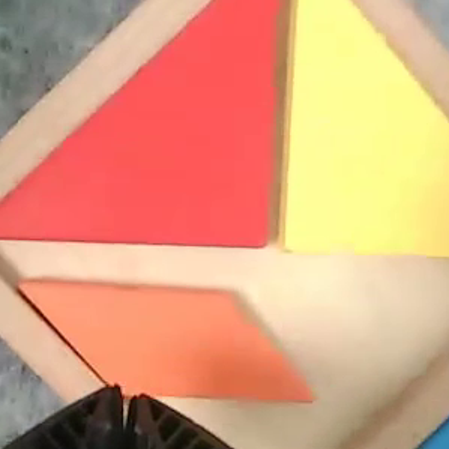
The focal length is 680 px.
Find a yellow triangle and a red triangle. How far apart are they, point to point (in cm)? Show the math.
Yellow triangle: at (383, 176), depth ~ 15.9 cm
Red triangle: at (170, 164), depth ~ 15.6 cm
Difference in the image plane ~ 5.0 cm
Depth difference = 15.9 - 15.6 = 0.3 cm
Total distance = sqrt(difference in the image plane**2 + depth difference**2) = sqrt(5.0**2 + 0.3**2) = 5.0 cm
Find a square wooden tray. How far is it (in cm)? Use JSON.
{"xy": [418, 332], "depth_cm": 17.3}
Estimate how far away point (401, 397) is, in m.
0.17
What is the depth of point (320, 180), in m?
0.16
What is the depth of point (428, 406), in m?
0.17
